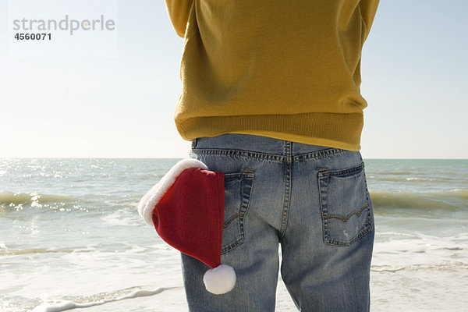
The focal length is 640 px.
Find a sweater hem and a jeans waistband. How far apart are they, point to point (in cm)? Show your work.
Sweater hem: pixel (282, 127), depth: about 132.7 cm
Jeans waistband: pixel (256, 144), depth: about 133.7 cm
Gap across the image: about 6.5 cm
Depth gap = 133.7 - 132.7 = 1.0 cm
Straight-line distance = sqrt(gap across the image^2 + depth gap^2) = sqrt(6.5^2 + 1.0^2) = 6.6 cm
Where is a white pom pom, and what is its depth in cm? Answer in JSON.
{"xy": [220, 279], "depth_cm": 128.8}
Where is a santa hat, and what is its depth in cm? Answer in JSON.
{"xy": [191, 218], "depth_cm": 134.2}
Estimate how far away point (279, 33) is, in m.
1.317
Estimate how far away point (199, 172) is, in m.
1.353
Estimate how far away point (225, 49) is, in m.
1.355
